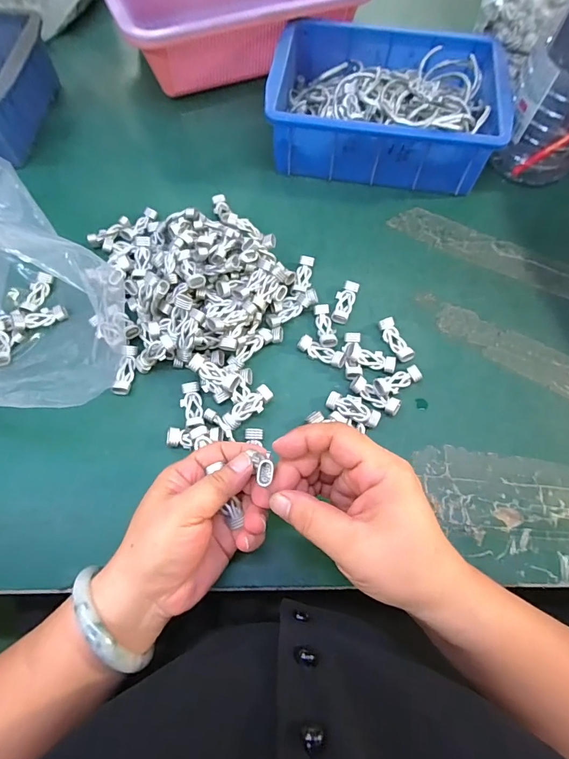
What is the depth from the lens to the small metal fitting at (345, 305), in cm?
38.6
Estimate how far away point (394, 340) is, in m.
0.366
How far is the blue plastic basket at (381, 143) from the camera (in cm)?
45.2
